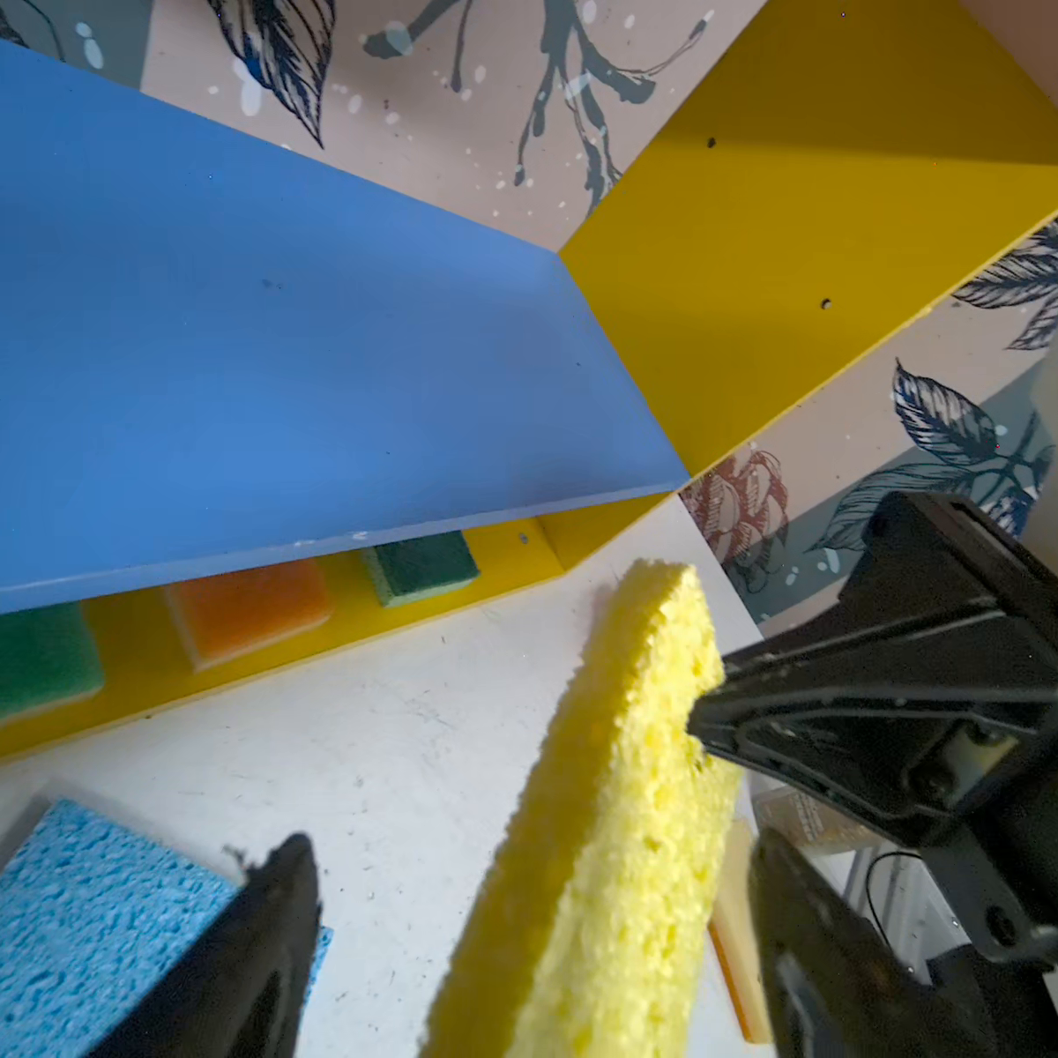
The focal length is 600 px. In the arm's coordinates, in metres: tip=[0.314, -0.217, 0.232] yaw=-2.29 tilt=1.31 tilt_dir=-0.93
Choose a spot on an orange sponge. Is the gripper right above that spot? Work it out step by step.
Orange sponge: at (243, 611)
Going straight down, the gripper lands at: (512, 866)
Gap right in the image ≈ -0.023 m
Gap up in the image ≈ 0.138 m
Image right, in the arm's axes = (cos(yaw), sin(yaw)) = (cos(-2.29), sin(-2.29)) = (-0.659, -0.752)
Image up, in the arm's axes = (-sin(yaw), cos(yaw)) = (0.752, -0.659)
Move = gap right × image right + gap up × image up = -0.023 × (-0.659, -0.752) + 0.138 × (0.752, -0.659) = (0.119, -0.074) m
Target = tip + move = (0.314, -0.217) + (0.119, -0.074) = (0.433, -0.291) m
Length of the move = √(0.119² + (-0.074)²) = 0.140 m
Lined up (within 0.02 m)? 0.140 ≥ 0.02, so no
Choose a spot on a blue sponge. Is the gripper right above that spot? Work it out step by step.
Blue sponge: at (96, 909)
Going straight down, the gripper lands at: (512, 866)
Gap right in the image ≈ -0.032 m
Gap up in the image ≈ 0.025 m (as if seen from straight overhead; perspective puts the point's pixel below the landing spot)
Image right, in the arm's axes = (cos(yaw), sin(yaw)) = (cos(-2.29), sin(-2.29)) = (-0.659, -0.752)
Image up, in the arm's axes = (-sin(yaw), cos(yaw)) = (0.752, -0.659)
Move = gap right × image right + gap up × image up = -0.032 × (-0.659, -0.752) + 0.025 × (0.752, -0.659) = (0.040, 0.008) m
Target = tip + move = (0.314, -0.217) + (0.040, 0.008) = (0.354, -0.209) m
Length of the move = √(0.040² + 0.008²) = 0.041 m
Lined up (within 0.02 m)? 0.041 ≥ 0.02, so no
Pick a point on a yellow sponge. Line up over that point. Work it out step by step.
Yellow sponge: at (572, 975)
Going straight down, the gripper lands at: (512, 866)
Gap right in the image ≈ 0.010 m
Gap up in the image ≈ -0.013 m
Image right, in the arm's axes = (cos(yaw), sin(yaw)) = (cos(-2.29), sin(-2.29)) = (-0.659, -0.752)
Image up, in the arm's axes = (-sin(yaw), cos(yaw)) = (0.752, -0.659)
Move = gap right × image right + gap up × image up = 0.010 × (-0.659, -0.752) + (-0.013) × (0.752, -0.659) = (-0.016, 0.001) m
Target = tip + move = (0.314, -0.217) + (-0.016, 0.001) = (0.298, -0.216) m
Length of the move = √((-0.016)² + 0.001²) = 0.016 m
Lined up before moving (within 0.02 m)? 0.016 < 0.02, so yes
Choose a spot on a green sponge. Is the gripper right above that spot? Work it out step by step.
Green sponge: at (425, 567)
Going straight down, the gripper lands at: (512, 866)
Gap right in the image ≈ 0.067 m (as if seen from straight overhead; perspective puts the point's pixel left of the landing spot)
Gap up in the image ≈ 0.209 m
Image right, in the arm's axes = (cos(yaw), sin(yaw)) = (cos(-2.29), sin(-2.29)) = (-0.659, -0.752)
Image up, in the arm's axes = (-sin(yaw), cos(yaw)) = (0.752, -0.659)
Move = gap right × image right + gap up × image up = 0.067 × (-0.659, -0.752) + 0.209 × (0.752, -0.659) = (0.113, -0.188) m
Target = tip + move = (0.314, -0.217) + (0.113, -0.188) = (0.427, -0.405) m
Length of the move = √(0.113² + (-0.188)²) = 0.219 m
Lined up (within 0.02 m)? 0.219 ≥ 0.02, so no
